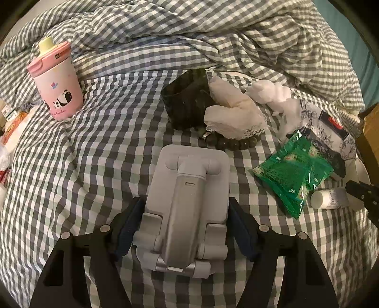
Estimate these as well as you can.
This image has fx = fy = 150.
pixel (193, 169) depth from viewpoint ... 11 cm
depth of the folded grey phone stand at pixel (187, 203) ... 9 cm
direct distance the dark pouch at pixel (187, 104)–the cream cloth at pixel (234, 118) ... 5 cm
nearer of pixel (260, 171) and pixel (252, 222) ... pixel (252, 222)
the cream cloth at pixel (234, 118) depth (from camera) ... 13 cm
